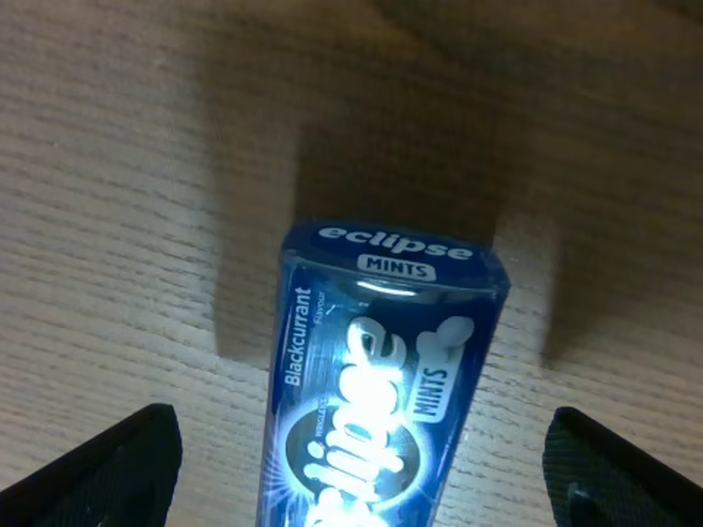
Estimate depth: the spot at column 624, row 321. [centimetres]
About 10.0 centimetres.

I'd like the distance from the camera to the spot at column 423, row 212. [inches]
About 3.8 inches.

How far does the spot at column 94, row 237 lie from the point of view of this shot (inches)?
About 4.2 inches.

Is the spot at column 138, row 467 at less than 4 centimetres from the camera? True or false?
False.

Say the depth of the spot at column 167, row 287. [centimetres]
About 10.9 centimetres.

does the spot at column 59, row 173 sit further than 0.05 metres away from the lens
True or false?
True.

